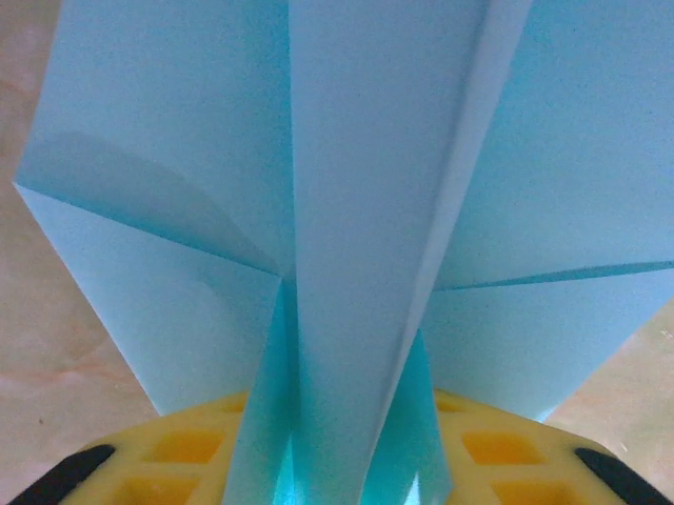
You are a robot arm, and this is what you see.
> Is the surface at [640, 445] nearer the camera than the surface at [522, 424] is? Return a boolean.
false
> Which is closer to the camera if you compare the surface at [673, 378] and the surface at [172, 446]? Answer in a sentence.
Checking the surface at [673, 378] against the surface at [172, 446], the one with less depth is the surface at [172, 446].
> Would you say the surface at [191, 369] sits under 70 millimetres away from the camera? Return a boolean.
false
